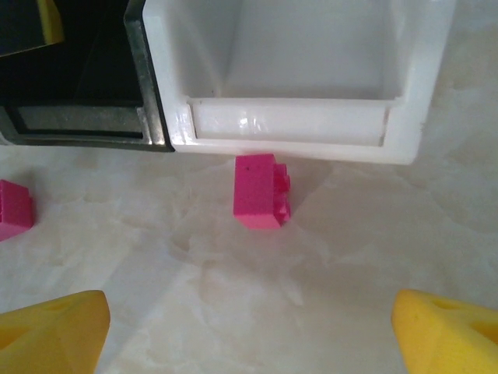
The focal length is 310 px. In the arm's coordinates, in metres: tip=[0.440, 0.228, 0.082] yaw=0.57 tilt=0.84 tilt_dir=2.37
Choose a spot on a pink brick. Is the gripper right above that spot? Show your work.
Pink brick: pixel (262, 191)
Going straight down, the gripper lands at: (284, 305)
Gap right in the picture ~ -0.003 m
Gap up in the picture ~ 0.051 m
Picture right, in the arm's axes = (cos(yaw), sin(yaw)) = (cos(0.57), sin(0.57)) = (0.842, 0.540)
Picture up, in the arm's axes = (-sin(yaw), cos(yaw)) = (-0.540, 0.842)
Move = gap right * picture right + gap up * picture up = -0.003 * (0.842, 0.540) + 0.051 * (-0.540, 0.842) = (-0.030, 0.041) m
New position = tip + move = (0.440, 0.228) + (-0.030, 0.041) = (0.410, 0.269) m
Length of the move = sqrt((-0.030)**2 + 0.041**2) = 0.051 m
Lined up (within 0.02 m)? 0.051 >= 0.02, so no
